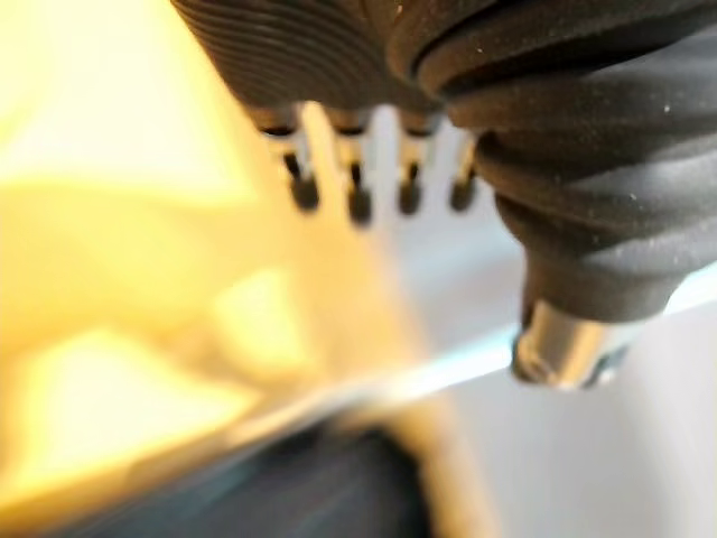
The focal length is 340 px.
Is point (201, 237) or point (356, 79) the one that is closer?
point (356, 79)

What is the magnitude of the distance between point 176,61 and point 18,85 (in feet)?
0.25

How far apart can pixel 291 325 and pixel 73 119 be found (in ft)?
0.51

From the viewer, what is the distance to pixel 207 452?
0.17 m

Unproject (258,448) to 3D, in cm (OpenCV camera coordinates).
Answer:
(-5.8, 9.0, 18.1)

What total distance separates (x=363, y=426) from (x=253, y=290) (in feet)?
0.39

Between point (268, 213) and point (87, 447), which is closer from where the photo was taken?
point (87, 447)

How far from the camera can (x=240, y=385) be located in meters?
0.19

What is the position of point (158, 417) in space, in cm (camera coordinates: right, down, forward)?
(-10.3, 6.7, 16.7)

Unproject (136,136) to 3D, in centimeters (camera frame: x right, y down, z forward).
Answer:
(-12.2, -7.6, 17.9)

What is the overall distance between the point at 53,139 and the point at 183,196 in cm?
6.0

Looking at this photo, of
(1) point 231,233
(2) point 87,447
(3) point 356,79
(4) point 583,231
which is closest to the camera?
(4) point 583,231

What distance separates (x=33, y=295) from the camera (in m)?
0.15

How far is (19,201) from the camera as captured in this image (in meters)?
0.15

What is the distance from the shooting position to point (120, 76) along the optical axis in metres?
0.18

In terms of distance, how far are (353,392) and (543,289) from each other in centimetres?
18.9

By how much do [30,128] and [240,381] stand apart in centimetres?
16.0

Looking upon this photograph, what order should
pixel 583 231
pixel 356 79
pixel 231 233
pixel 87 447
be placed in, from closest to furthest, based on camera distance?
pixel 583 231 → pixel 356 79 → pixel 87 447 → pixel 231 233

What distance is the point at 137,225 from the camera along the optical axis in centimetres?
17.5

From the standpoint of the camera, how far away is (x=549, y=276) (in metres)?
0.07

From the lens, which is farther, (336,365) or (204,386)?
(336,365)

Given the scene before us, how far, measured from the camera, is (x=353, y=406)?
0.774 ft

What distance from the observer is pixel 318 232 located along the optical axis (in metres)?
0.25
